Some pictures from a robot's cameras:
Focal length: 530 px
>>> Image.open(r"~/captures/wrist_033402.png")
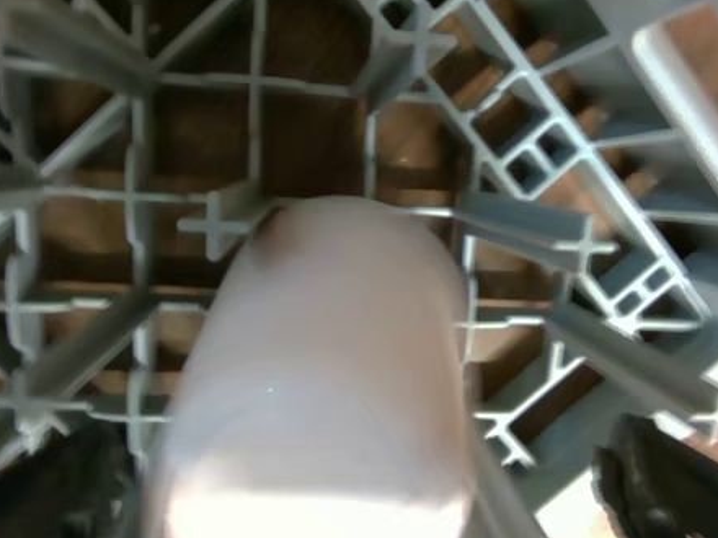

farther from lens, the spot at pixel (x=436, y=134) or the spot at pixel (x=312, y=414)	the spot at pixel (x=436, y=134)
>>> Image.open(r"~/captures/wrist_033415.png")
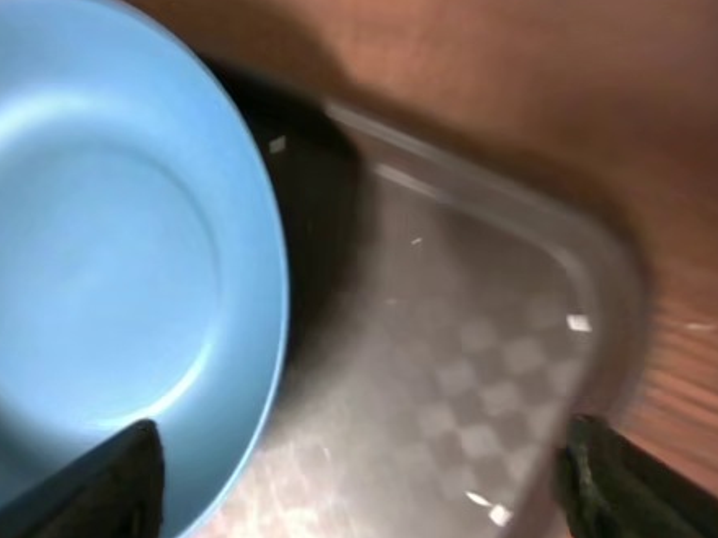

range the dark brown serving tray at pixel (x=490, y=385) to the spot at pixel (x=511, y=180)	0.08 m
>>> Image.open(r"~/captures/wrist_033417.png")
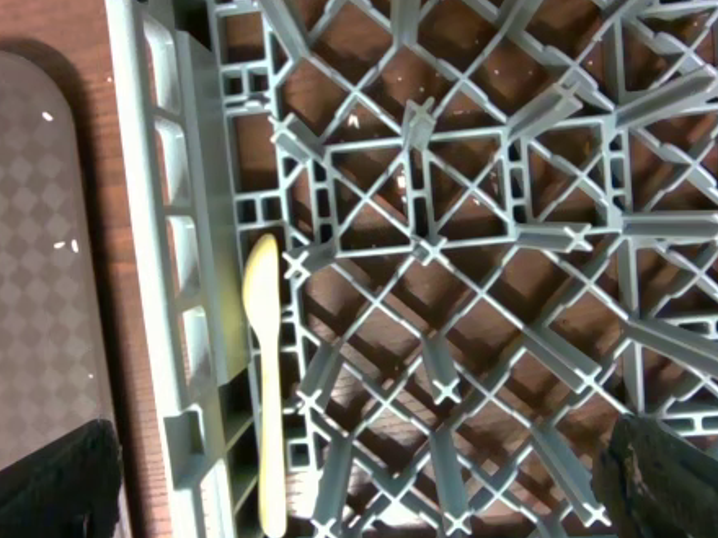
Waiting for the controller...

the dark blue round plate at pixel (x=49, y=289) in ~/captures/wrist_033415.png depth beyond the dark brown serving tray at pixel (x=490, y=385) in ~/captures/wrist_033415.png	0.03 m
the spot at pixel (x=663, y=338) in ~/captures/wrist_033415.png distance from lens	0.18 m
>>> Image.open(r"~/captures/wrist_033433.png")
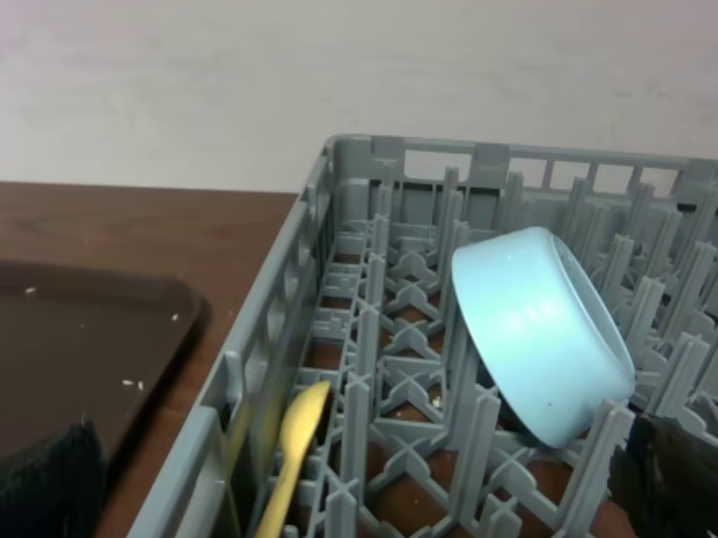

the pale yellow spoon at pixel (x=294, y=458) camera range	0.26 m
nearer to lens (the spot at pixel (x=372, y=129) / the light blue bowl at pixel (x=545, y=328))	the light blue bowl at pixel (x=545, y=328)
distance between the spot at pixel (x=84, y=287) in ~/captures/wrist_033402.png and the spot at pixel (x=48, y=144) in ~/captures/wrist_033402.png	0.05 m
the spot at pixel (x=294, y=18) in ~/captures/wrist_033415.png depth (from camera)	0.21 m
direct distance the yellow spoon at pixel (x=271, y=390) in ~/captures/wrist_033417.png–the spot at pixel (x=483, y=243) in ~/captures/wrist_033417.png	0.13 m
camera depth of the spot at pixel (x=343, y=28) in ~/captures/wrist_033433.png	0.52 m
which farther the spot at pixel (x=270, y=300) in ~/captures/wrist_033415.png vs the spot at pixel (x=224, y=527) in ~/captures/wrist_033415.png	the spot at pixel (x=224, y=527) in ~/captures/wrist_033415.png
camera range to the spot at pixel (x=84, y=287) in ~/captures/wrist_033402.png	0.19 m
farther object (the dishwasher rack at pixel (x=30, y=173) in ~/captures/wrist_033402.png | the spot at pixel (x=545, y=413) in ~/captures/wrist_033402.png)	the spot at pixel (x=545, y=413) in ~/captures/wrist_033402.png
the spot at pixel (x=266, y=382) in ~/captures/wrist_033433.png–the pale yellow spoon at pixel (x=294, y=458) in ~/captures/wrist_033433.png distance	0.04 m
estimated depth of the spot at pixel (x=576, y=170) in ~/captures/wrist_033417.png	0.26 m
